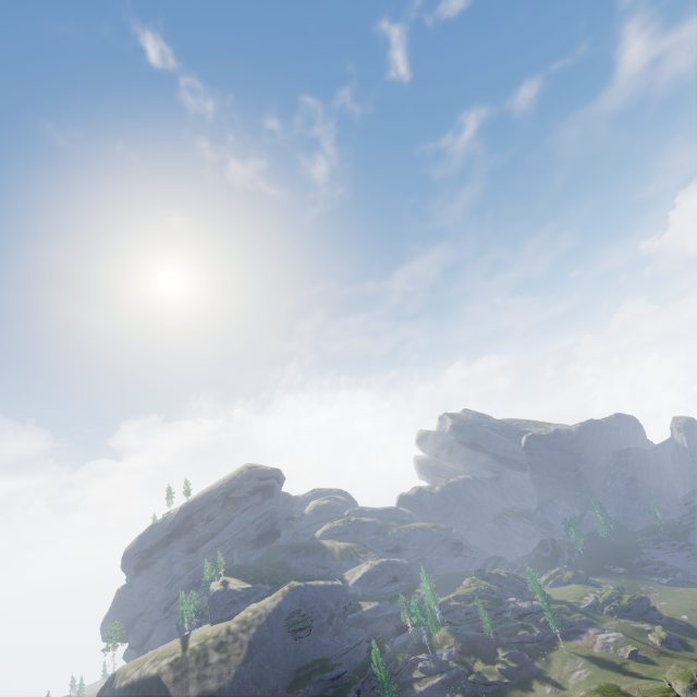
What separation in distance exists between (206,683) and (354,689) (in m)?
32.9

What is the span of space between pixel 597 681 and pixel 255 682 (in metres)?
72.8

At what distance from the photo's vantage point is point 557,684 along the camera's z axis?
246ft

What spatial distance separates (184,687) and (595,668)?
8935 centimetres

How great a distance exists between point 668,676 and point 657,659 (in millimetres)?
46801

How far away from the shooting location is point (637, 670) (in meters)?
72.8

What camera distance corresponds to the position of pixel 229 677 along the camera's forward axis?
77.4 m

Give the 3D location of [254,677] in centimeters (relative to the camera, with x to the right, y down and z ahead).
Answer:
(-2139, 7480, 7912)

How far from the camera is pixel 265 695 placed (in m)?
77.3

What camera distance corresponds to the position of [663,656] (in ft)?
252

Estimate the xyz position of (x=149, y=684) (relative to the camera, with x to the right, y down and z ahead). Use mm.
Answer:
(-44841, 75799, 78625)

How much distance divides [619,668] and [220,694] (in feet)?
280

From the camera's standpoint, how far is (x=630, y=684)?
67.6 meters

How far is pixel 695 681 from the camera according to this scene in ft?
140

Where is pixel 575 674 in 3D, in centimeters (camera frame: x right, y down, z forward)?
(4923, 7072, 7556)

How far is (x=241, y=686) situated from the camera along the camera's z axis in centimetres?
7688

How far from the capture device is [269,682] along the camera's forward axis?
7969 cm
